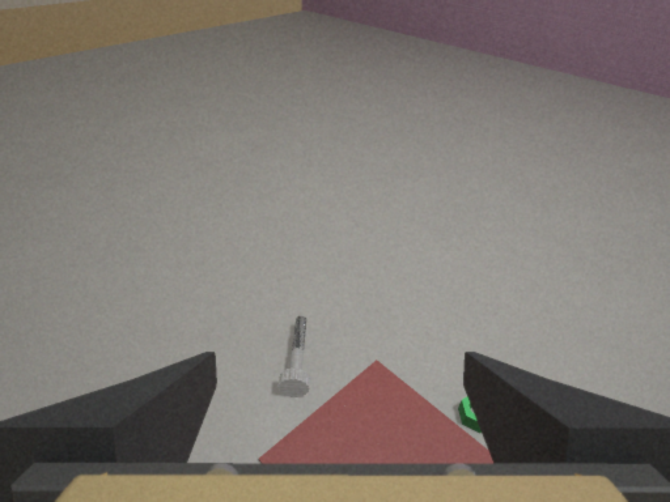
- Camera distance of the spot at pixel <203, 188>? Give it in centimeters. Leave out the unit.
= 46.0
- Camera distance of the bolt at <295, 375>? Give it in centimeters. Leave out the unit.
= 26.9
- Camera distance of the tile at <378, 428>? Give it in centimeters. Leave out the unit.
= 26.5
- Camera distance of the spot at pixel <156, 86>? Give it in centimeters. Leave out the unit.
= 67.2
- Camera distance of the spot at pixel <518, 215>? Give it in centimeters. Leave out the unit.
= 46.8
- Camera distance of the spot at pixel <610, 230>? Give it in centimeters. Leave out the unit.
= 45.8
